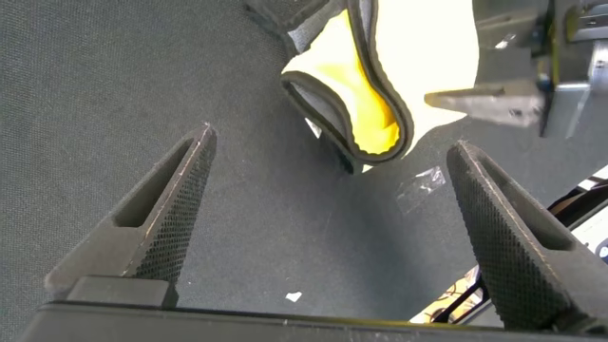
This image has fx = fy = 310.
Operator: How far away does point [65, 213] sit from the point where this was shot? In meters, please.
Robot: 0.25
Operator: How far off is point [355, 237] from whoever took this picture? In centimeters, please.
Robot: 32
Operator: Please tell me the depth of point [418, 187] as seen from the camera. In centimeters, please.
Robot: 33
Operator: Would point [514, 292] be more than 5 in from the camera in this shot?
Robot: no
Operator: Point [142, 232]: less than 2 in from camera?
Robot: no
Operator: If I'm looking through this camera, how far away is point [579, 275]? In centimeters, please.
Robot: 7
